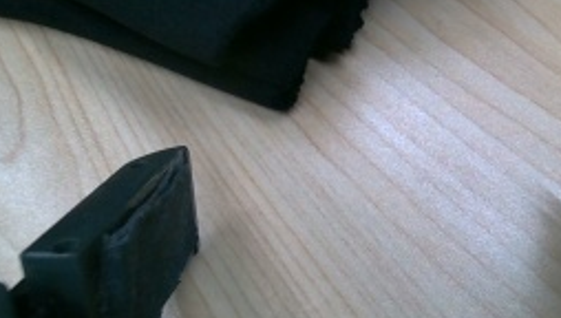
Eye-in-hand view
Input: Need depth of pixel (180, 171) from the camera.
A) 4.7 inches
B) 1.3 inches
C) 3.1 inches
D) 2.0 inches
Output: C
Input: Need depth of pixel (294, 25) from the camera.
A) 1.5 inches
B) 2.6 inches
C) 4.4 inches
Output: C
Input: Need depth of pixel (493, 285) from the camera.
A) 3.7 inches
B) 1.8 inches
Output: A
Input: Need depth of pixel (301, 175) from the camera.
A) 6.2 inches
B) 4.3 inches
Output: B
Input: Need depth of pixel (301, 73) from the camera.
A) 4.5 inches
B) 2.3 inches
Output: A
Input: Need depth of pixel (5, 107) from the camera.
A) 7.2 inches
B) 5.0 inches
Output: B
